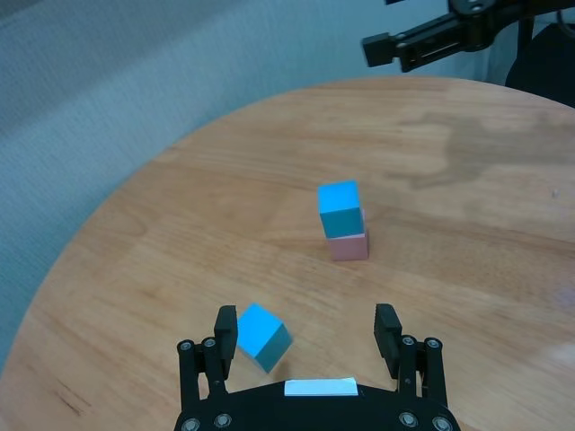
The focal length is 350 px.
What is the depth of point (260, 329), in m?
0.242
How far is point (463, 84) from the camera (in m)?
0.420
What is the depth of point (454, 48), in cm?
21.6
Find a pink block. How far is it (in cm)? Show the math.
Pixel: (352, 247)
Edge pixels: (331, 252), (368, 245)
Apparent size = √((368 - 331)² + (252 - 245)²) = 38 px
Actual size ≈ 3.1 cm
Depth = focal length · actual size / apparent size = 350 · 3.1 / 38 = 28.6 cm
